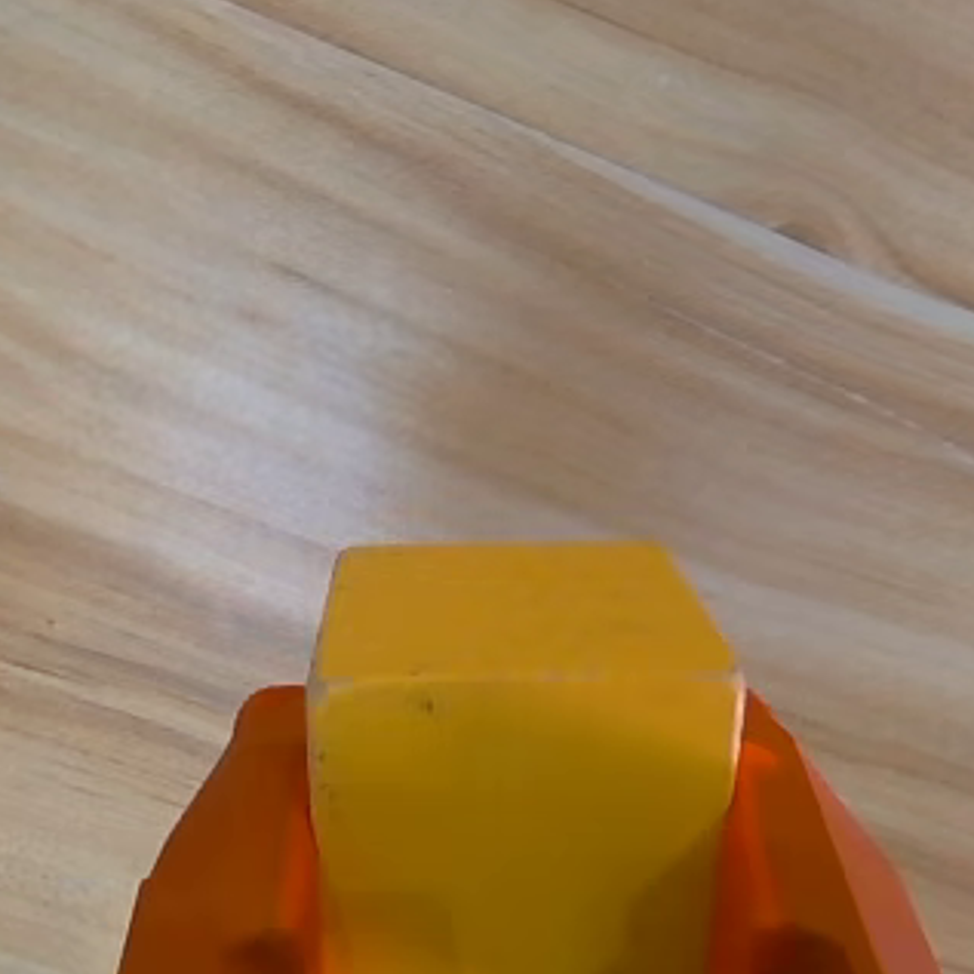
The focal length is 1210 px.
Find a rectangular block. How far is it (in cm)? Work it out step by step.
Position in the image: (523, 708)
Endpoints: (311, 783), (729, 783)
Size in the image = 729 - 311 = 418 px
True size ~ 4.0 cm
Distance = focal length * true size / size in the image = 1210 * 4.0 / 418 = 11.6 cm
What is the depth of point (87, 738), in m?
0.234
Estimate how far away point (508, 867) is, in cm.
11.9
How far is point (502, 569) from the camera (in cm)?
13.0
